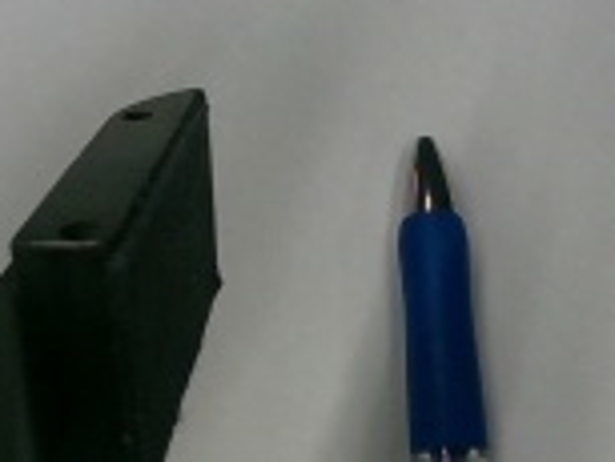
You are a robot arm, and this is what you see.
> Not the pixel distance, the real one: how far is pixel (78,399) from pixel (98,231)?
1.5 centimeters.
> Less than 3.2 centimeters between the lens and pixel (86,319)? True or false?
False.
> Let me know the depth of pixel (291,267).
14.9 centimeters.
